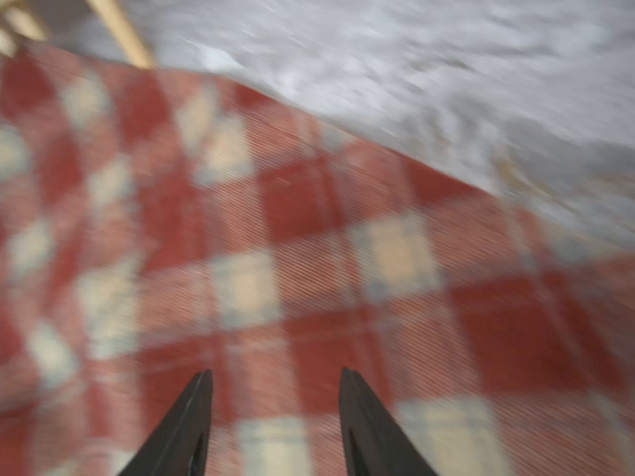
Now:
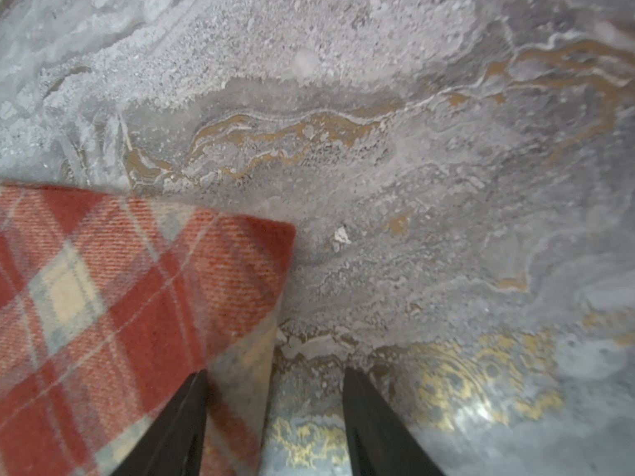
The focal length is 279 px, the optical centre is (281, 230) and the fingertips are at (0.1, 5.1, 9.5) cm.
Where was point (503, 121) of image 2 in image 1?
out of view
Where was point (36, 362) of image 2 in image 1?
[350, 300]
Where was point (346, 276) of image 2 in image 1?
out of view
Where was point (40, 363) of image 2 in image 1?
[354, 303]
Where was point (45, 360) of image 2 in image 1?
[359, 301]
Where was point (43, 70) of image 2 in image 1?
[410, 48]
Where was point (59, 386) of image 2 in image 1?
[375, 331]
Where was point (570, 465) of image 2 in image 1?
out of view
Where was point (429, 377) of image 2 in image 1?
out of view
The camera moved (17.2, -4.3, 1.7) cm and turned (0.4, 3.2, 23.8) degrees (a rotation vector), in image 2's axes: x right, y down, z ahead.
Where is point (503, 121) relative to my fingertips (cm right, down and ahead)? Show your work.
Same point in image 1: out of view, so can't triangulate
Depth: about 10.0 cm
Right of the camera: about 8.0 cm
Down from the camera: about -3.6 cm
From the fingertips = (right, down, depth) - fingertips = (8.0, -3.6, 10.0) - (0.1, 5.1, 9.5) = (7.9, -8.7, 0.5) cm
If I closed now, would that point be between the fingertips? no
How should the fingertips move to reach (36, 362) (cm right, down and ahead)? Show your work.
Same point in image 1: (350, 300)
Lens distortion: small
Corrected for the turn = (350, 300) rotated by (-0.4, -3.2, -23.8) degrees = (357, 271)
Parallax in x = 357 - 36 = 321 px
Pixels from centre = 357 - 281 = 76 px
Depth = (focal length * move right - pixels from centre * move ahead) / parallax = (279 * 17.2 - 76 * 1.7) / 321 = (4798.8 - 129.2) / 321 = 4669.6 / 321 = 14.5 cm
Right of the camera: about -12.7 cm
Down from the camera: about 6.4 cm
From the fingertips = (right, down, depth) - fingertips = (-12.7, 6.4, 14.5) - (0.1, 5.1, 9.5) = (-12.8, 1.3, 5.0) cm
If I closed now, would that point be between the fingertips? no
